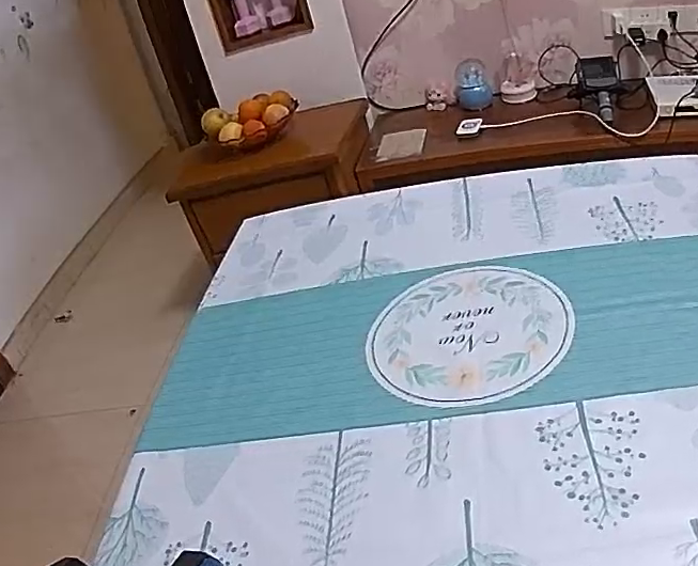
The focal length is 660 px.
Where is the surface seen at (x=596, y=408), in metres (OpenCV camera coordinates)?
(0.210, 0.105, 0.519)

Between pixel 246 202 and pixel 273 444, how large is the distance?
3.973 feet

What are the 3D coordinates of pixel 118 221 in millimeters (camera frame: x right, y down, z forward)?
(-1135, -323, 3050)

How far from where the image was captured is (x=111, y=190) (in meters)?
3.128

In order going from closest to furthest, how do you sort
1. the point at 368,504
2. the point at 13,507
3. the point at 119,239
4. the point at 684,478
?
1. the point at 684,478
2. the point at 368,504
3. the point at 13,507
4. the point at 119,239

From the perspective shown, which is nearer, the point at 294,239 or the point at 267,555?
the point at 267,555

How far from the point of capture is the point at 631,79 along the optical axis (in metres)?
1.763

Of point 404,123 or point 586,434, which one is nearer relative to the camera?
point 586,434

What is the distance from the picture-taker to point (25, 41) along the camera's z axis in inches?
98.72

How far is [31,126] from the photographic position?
2.571m

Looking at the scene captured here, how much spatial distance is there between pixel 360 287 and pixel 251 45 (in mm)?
1418

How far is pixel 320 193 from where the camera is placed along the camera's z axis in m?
1.686

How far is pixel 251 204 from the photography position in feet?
5.696

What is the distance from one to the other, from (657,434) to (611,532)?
4.06 inches

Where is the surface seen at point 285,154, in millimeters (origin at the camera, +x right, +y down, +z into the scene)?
(-175, -343, 1717)

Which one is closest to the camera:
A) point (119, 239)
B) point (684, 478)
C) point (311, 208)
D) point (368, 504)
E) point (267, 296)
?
point (684, 478)

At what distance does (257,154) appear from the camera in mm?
1780

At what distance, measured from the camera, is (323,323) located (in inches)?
28.46

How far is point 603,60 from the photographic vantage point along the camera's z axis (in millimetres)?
1716

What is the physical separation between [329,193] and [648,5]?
3.717 ft

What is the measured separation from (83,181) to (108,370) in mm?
1268

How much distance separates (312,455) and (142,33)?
334.7 cm

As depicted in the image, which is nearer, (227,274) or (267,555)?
(267,555)
